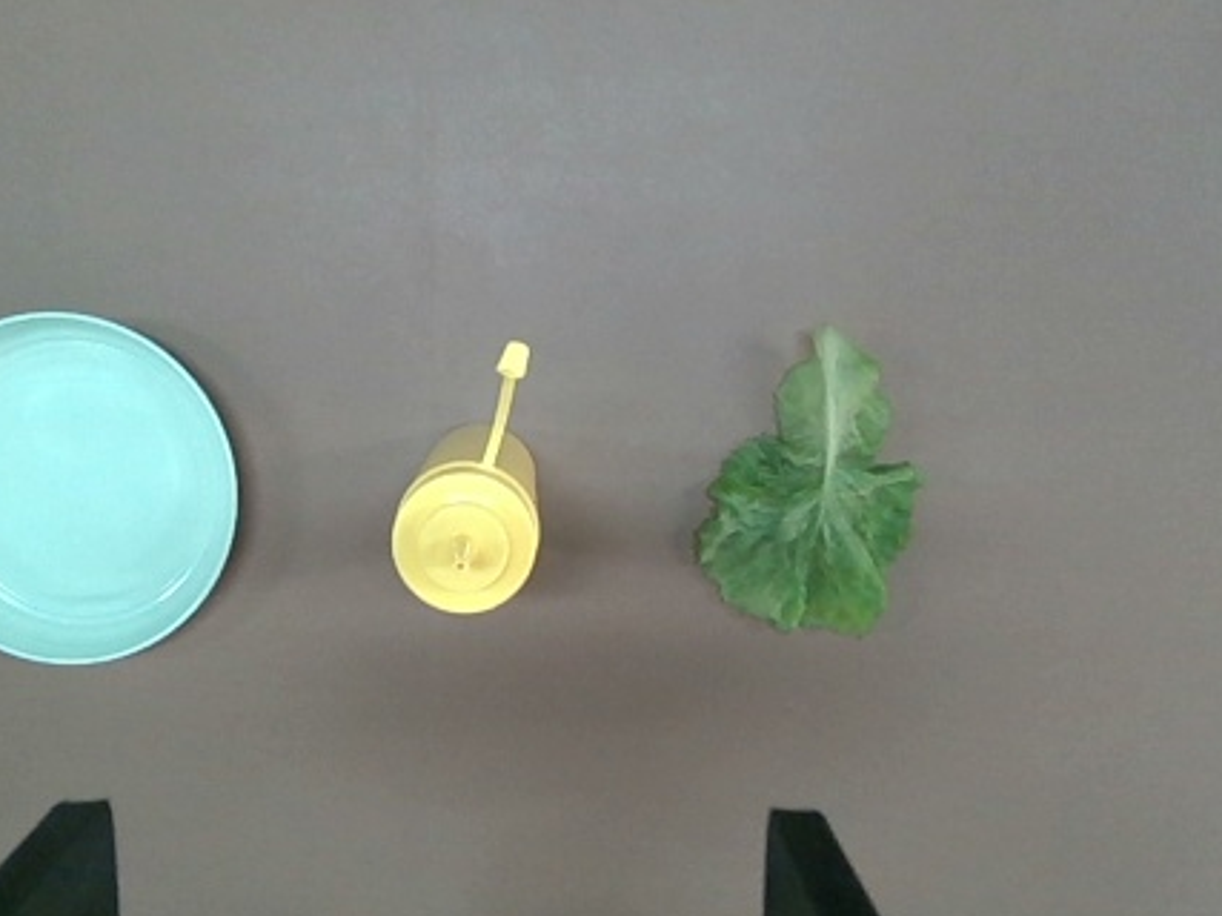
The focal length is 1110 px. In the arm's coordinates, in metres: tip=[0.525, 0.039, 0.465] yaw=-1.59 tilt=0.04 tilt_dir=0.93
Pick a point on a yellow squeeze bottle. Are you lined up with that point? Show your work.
Yellow squeeze bottle: at (465, 536)
Spot straight below the gripper: (515, 509)
Gap right in the picture ≈ -0.021 m
Gap up in the picture ≈ -0.009 m
Picture right, in the arm's axes = (cos(yaw), sin(yaw)) = (cos(-1.59), sin(-1.59)) = (-0.019, -1.000)
Picture up, in the arm's axes = (-sin(yaw), cos(yaw)) = (1.000, -0.019)
Move = gap right * picture right + gap up * picture up = -0.021 * (-0.019, -1.000) + (-0.009) * (1.000, -0.019) = (-0.009, 0.021) m
New position = tip + move = (0.525, 0.039) + (-0.009, 0.021) = (0.516, 0.060) m
Length of the move = sqrt((-0.009)^2 + 0.021^2) = 0.023 m
Lined up (within 0.02 m)? 0.023 >= 0.02, so no
